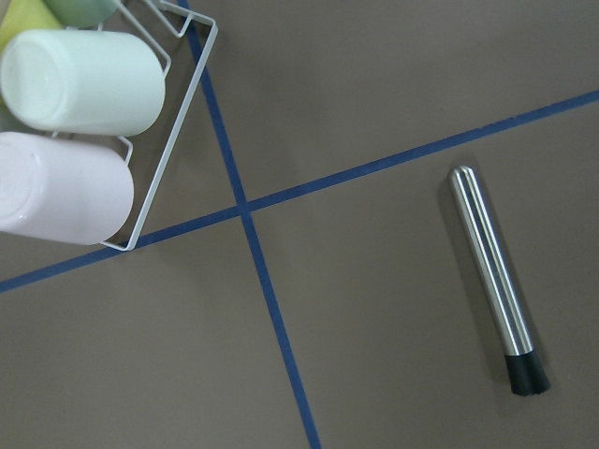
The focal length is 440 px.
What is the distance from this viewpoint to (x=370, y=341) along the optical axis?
1.311 feet

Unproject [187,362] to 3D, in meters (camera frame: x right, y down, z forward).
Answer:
(-0.103, 0.125, 0.401)

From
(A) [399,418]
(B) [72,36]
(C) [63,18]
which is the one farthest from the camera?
(A) [399,418]

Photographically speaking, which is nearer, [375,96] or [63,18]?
[63,18]

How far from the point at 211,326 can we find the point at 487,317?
0.830 ft

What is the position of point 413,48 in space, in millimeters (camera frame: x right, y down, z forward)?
(108, -170, 414)

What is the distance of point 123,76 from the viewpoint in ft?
0.939

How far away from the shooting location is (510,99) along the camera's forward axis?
410 millimetres

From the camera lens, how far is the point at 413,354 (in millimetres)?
398

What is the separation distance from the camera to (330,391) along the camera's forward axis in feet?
1.305

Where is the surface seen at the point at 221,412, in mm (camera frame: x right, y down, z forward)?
(-72, 169, 398)

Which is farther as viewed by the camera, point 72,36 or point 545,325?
point 545,325

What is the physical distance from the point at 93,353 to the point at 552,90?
495 mm

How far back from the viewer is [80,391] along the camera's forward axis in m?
0.400

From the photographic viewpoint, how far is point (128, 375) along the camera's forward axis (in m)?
0.401

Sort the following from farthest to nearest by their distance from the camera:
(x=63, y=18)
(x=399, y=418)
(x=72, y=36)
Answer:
1. (x=399, y=418)
2. (x=63, y=18)
3. (x=72, y=36)

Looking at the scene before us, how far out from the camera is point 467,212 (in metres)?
0.394

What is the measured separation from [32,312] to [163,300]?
12.3cm

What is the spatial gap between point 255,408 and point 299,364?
0.185 feet

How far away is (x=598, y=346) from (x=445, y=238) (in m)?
0.170

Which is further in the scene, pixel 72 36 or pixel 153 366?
pixel 153 366

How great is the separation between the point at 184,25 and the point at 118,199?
0.665ft

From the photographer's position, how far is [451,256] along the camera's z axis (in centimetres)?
40.3
